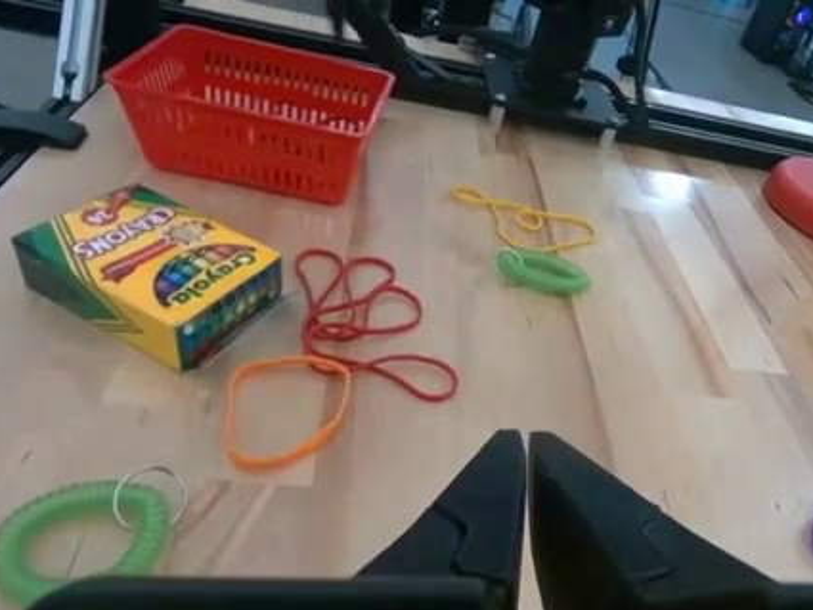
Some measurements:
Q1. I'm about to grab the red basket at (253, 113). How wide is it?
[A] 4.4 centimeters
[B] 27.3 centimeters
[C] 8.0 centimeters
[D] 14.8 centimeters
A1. D

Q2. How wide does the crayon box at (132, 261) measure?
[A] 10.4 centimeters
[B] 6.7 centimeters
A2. A

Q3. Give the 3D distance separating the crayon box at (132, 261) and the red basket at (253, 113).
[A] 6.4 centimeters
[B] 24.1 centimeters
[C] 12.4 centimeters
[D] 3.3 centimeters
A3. C

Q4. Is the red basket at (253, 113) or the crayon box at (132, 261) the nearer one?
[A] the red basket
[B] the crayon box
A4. B

